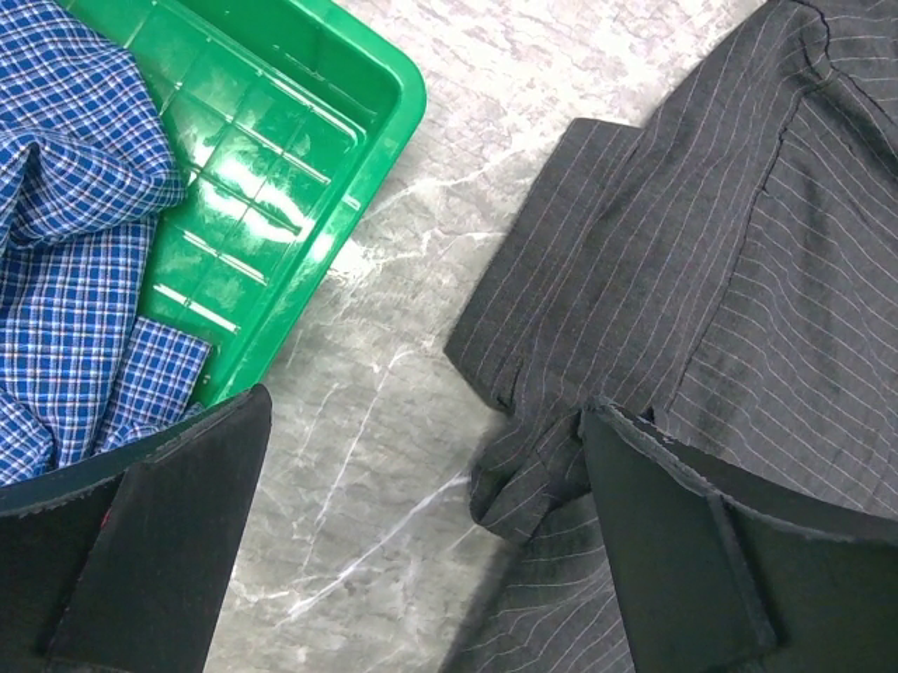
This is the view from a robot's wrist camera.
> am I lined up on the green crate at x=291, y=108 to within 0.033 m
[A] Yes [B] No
B
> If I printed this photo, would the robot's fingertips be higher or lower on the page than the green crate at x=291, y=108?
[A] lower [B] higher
A
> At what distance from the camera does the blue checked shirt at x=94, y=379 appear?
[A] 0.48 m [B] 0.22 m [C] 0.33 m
B
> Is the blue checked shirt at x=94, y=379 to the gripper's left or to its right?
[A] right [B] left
B
